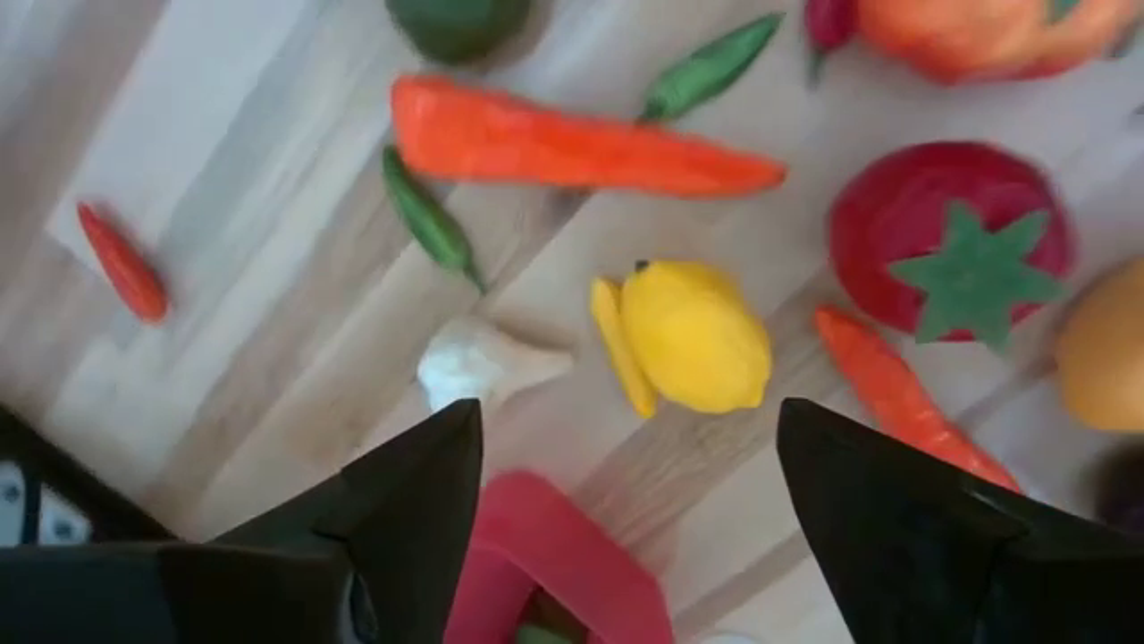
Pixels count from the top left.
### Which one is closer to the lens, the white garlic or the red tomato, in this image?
The red tomato is closer.

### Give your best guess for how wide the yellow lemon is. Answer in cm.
Around 5.3 centimetres across.

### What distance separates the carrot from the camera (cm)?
Its depth is about 20.9 centimetres.

